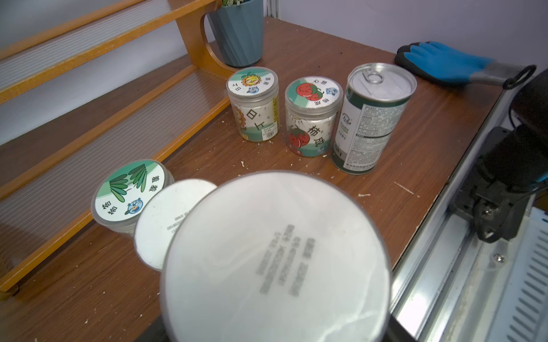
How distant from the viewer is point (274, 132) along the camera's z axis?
1.169 ft

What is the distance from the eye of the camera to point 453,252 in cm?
24.4

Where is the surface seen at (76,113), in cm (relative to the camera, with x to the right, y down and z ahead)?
(-45.8, -15.7, 44.5)

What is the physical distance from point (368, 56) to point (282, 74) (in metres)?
0.23

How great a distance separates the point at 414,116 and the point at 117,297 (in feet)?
1.77

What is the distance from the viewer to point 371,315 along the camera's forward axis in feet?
0.19

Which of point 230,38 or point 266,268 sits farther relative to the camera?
point 230,38

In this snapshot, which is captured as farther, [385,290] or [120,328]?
[120,328]

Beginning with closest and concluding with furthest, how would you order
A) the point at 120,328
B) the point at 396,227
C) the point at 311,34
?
the point at 120,328 → the point at 396,227 → the point at 311,34

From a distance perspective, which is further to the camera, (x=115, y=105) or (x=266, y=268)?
(x=115, y=105)

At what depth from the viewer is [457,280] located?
0.744 feet

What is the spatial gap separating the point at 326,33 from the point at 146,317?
0.75 metres

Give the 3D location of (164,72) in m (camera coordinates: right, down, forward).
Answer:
(-0.298, -0.287, 0.520)

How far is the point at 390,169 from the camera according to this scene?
0.31 meters

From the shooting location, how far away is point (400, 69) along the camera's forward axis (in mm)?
235

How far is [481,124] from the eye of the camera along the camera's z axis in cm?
35.1

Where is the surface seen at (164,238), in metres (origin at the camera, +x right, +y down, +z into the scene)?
(-0.091, 0.041, 0.159)

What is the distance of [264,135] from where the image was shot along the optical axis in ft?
1.14

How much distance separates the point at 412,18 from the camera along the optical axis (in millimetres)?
484

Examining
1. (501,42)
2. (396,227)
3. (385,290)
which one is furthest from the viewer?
(501,42)

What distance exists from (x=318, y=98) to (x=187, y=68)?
1.235 feet

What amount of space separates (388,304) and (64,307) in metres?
0.35
